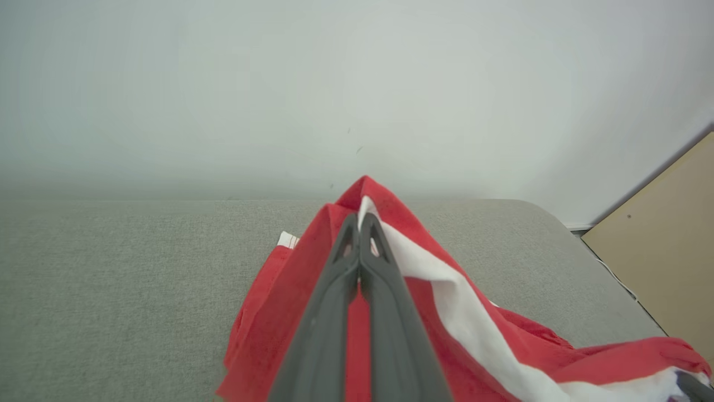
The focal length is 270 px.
Input: For the point at (63, 234) and the point at (68, 46), which is farther from the camera?
Output: The point at (68, 46)
Input: Who is nearer to the camera, the point at (83, 46) or the point at (100, 357)?
Output: The point at (100, 357)
Input: How far is the point at (525, 24) located from the point at (63, 234)? Roughly is fine. Say it as you would aloud.
Output: Fifty-nine centimetres
Input: Determine whether the point at (443, 228) is positioned at a distance of less than 70 centimetres from the camera.
Output: Yes
